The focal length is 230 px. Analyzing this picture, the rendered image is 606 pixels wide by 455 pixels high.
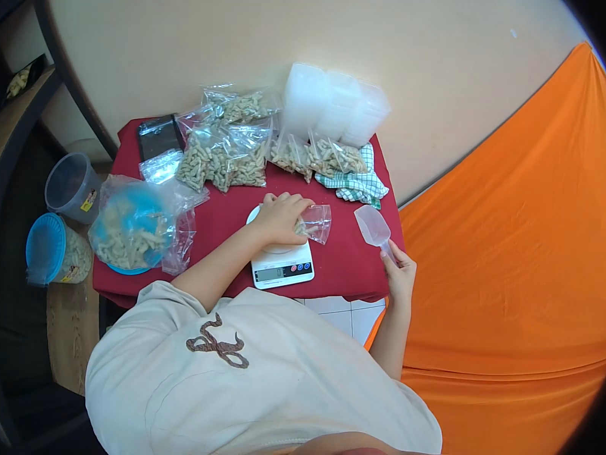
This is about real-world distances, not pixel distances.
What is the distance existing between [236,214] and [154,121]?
1.271 feet

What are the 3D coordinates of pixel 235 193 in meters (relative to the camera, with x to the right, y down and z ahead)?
(-0.158, -0.080, 0.528)

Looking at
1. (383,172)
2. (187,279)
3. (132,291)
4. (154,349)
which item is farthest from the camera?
(383,172)

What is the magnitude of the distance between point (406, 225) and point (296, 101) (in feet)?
3.289

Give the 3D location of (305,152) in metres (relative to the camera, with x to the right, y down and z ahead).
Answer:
(0.008, -0.183, 0.554)

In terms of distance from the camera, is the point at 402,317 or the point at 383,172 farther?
the point at 383,172

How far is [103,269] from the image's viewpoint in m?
0.384

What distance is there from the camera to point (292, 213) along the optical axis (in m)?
0.432

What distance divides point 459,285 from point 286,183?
2.986 ft

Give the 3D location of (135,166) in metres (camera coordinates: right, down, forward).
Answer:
(-0.438, -0.162, 0.479)

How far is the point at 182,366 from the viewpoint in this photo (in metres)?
0.147

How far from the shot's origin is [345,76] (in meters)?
0.477

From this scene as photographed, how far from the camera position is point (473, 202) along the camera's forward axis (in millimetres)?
801

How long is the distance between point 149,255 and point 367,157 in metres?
0.605

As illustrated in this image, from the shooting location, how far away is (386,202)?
63.3 centimetres

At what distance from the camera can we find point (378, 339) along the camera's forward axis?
0.420m

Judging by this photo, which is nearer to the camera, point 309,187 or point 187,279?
point 187,279

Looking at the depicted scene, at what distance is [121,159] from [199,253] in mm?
365

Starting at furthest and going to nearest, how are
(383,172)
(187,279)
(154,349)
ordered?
(383,172) > (187,279) > (154,349)

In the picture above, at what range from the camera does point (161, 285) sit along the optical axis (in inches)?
12.26

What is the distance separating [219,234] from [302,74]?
16.36 inches

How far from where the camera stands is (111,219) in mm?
400
